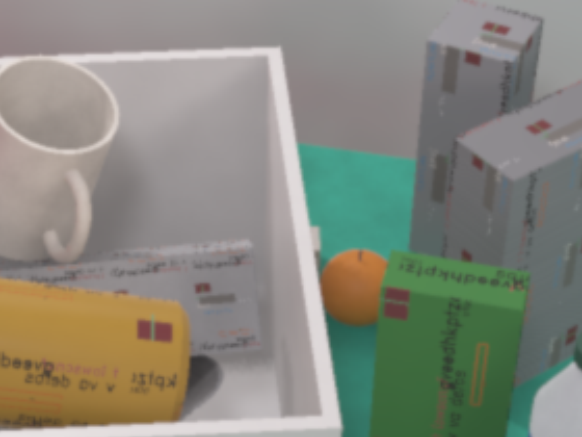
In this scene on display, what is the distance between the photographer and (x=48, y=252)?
1138 millimetres

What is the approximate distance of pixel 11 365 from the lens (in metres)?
0.963

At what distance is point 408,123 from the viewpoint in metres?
1.598

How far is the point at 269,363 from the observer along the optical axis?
4.256 feet

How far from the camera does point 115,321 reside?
986mm

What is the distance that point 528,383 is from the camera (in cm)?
129.1

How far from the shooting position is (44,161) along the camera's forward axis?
1086 mm

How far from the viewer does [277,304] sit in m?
1.241
